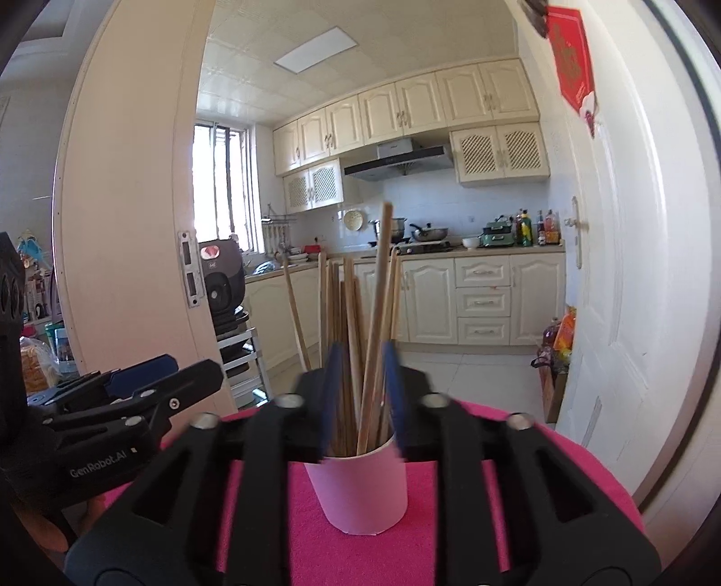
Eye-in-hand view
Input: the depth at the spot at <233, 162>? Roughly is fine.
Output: about 2.6 metres
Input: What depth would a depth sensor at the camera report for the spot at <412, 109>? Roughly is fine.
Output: about 2.0 metres
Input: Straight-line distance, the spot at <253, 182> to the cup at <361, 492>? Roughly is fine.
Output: about 3.0 metres
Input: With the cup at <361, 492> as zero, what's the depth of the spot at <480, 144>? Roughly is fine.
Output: about 1.8 metres
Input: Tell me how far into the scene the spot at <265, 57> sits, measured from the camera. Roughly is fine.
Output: about 1.5 metres
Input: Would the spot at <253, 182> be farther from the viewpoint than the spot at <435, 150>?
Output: yes
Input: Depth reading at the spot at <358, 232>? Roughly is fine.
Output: about 2.9 metres
